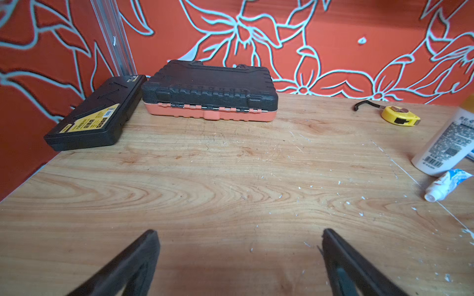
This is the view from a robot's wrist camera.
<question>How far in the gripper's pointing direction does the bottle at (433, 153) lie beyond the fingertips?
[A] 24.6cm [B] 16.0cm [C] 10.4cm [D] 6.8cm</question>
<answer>B</answer>
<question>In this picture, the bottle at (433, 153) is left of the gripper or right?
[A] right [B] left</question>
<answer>A</answer>
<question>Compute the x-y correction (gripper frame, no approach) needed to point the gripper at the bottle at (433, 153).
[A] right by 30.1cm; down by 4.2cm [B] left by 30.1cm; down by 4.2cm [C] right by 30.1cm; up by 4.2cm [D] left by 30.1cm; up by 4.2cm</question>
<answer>A</answer>
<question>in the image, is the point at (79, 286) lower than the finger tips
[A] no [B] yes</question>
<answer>B</answer>
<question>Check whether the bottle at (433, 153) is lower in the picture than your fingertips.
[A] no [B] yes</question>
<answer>A</answer>
